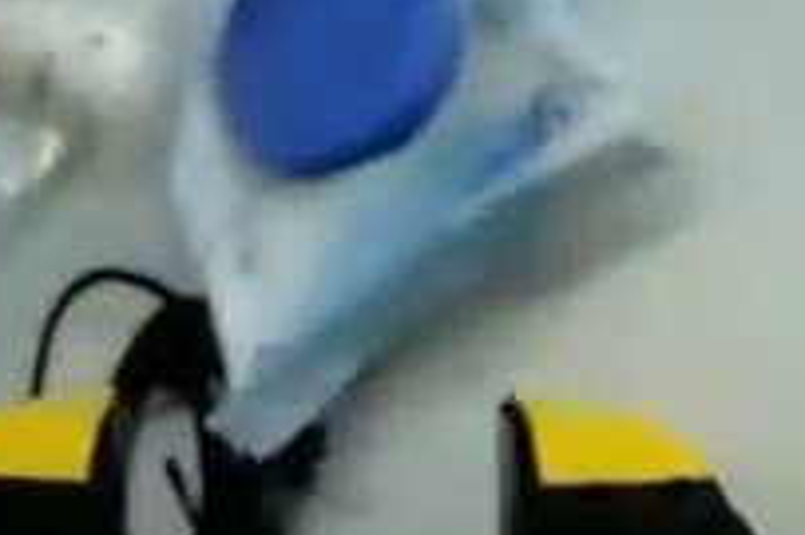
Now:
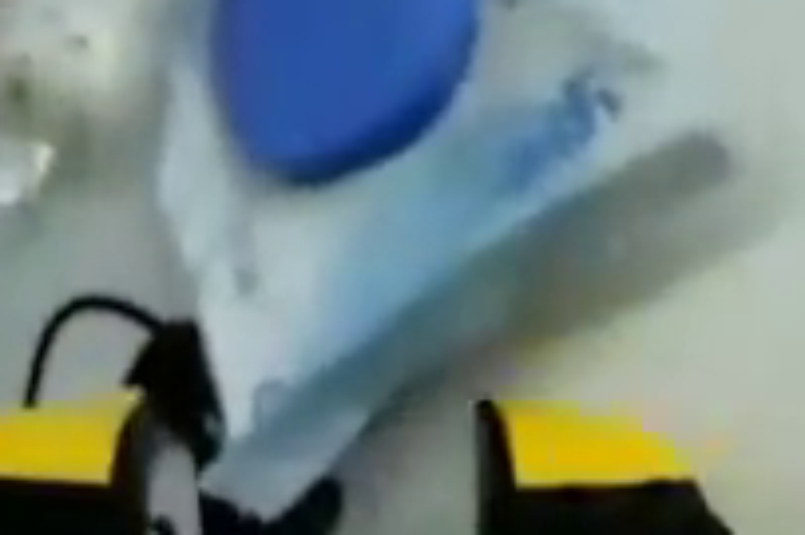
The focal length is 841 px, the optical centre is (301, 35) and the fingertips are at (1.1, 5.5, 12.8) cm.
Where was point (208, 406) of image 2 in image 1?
[212, 366]
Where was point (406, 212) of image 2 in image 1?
[391, 203]
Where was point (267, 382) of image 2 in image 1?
[265, 344]
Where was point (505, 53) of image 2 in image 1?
[484, 75]
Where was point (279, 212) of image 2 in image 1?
[279, 202]
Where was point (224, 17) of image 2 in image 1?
[232, 31]
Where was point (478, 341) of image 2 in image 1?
[451, 307]
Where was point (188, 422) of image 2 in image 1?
[191, 384]
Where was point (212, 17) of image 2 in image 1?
[221, 30]
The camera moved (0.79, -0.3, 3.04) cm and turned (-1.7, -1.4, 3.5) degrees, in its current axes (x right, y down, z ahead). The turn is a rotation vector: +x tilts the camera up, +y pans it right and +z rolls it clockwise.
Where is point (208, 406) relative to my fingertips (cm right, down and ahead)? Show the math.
Match in image 1: (212, 366)
Lens distortion: large, but it has little effect on this depth
With the camera's turn undone = (212, 366) rotated by (1.7, 1.4, -3.5) degrees = (253, 341)
Parallax in y = 341 - 406 = -65 px
Pixels from centre = 341 - 35 = 306 px
Depth = (focal length · move down - pixels from centre · move ahead) / parallax = (841 · (-0.3) - 306 · 3.04) / (-65) = (-252.3 - 930.24) / (-65) = -1182.54 / (-65) = 18.2 cm
Right of the camera ≈ -2.2 cm
Down from the camera ≈ 8.7 cm
From the fingertips = (right, down, depth) - fingertips = (-2.2, 8.7, 18.2) - (1.1, 5.5, 12.8) = (-3.3, 3.2, 5.4) cm
If I closed now, would that point be between the fingertips? no
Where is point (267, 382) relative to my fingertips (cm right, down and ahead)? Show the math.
Match in image 1: (265, 344)
Lens distortion: too large to triangulate
Depth by eye ≈ 15.0 cm
Right of the camera ≈ -0.6 cm
Down from the camera ≈ 6.6 cm
From the fingertips = (right, down, depth) - fingertips = (-0.6, 6.6, 15.0) - (1.1, 5.5, 12.8) = (-1.7, 1.1, 2.2) cm
If I closed now, would that point be between the fingertips? no
